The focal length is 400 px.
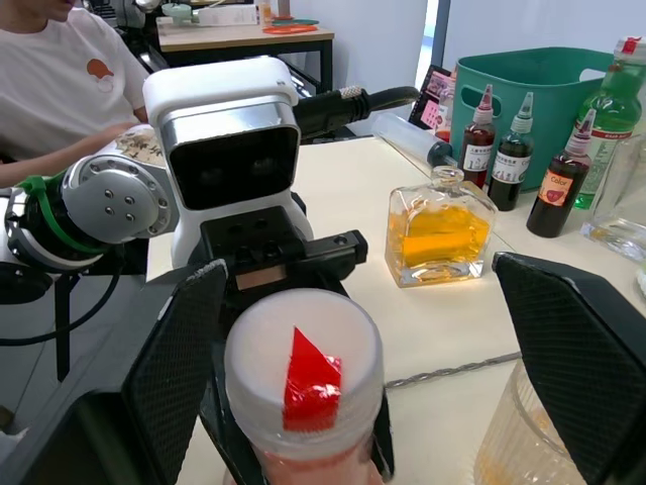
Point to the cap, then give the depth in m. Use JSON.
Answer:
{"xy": [302, 372], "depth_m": 0.087}

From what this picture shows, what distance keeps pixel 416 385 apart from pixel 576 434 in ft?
0.817

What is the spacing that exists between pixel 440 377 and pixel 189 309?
0.920 ft

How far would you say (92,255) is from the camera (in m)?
0.268

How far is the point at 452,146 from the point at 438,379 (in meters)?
0.399

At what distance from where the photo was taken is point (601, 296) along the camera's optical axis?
0.070 m

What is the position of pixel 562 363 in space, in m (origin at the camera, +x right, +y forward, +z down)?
(0.046, 0.074, 0.023)

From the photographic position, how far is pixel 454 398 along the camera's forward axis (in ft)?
0.972

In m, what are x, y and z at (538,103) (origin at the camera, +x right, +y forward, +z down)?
(0.253, 0.457, -0.159)

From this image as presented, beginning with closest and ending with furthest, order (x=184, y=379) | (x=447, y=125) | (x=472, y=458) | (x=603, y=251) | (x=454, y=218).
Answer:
(x=184, y=379)
(x=472, y=458)
(x=454, y=218)
(x=603, y=251)
(x=447, y=125)

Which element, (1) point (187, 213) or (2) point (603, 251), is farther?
(2) point (603, 251)

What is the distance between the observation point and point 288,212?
0.161 metres

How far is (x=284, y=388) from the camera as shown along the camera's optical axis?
0.278ft

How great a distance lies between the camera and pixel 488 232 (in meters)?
0.380

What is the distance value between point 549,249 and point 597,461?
17.21 inches

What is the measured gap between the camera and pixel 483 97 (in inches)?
18.41

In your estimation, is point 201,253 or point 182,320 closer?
point 182,320

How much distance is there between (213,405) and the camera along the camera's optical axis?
11.6cm
